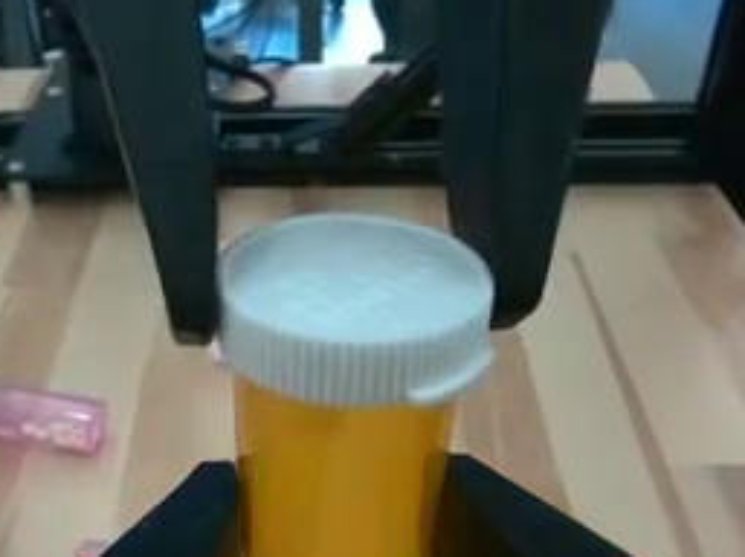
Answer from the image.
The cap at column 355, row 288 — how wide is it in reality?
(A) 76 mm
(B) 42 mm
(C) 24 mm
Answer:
(C) 24 mm
